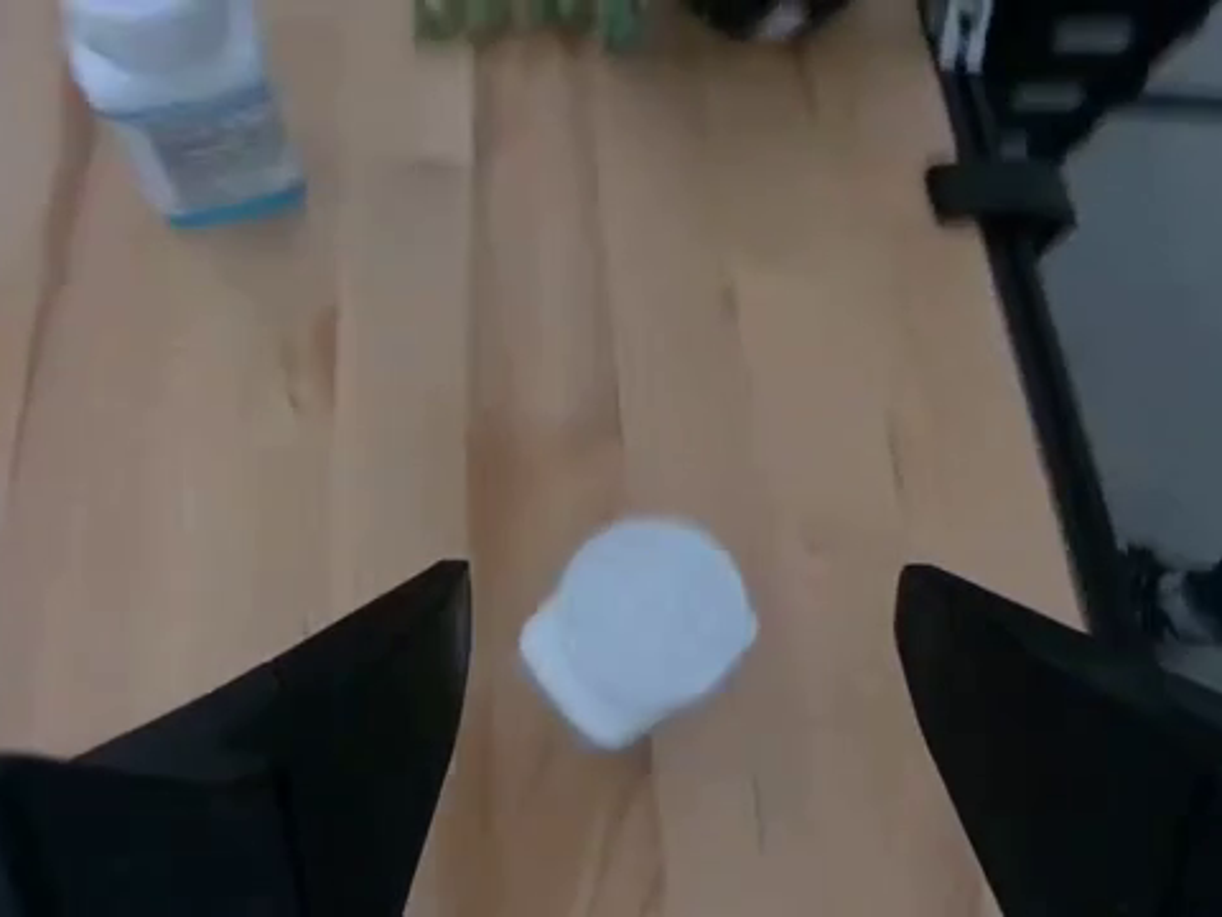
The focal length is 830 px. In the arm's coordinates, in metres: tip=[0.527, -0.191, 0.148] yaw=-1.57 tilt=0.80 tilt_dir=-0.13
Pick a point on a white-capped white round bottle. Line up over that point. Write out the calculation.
White-capped white round bottle: pixel (640, 627)
Spot straight below the gripper: (637, 690)
Offset right in the image: about 0.000 m
Offset up in the image: about 0.012 m
Image right, in the arm's axes = (cos(yaw), sin(yaw)) = (cos(-1.57), sin(-1.57)) = (0.001, -1.000)
Image up, in the arm's axes = (-sin(yaw), cos(yaw)) = (1.000, 0.001)
Move = offset right * image right + offset up * image up = 0.000 * (0.001, -1.000) + 0.012 * (1.000, 0.001) = (0.012, 0.000) m
Target = tip + move = (0.527, -0.191) + (0.012, 0.000) = (0.539, -0.191) m
Length of the move = sqrt(0.012^2 + 0.000^2) = 0.012 m
Lined up to begin with (within 0.02 m)? 0.012 < 0.02, so yes
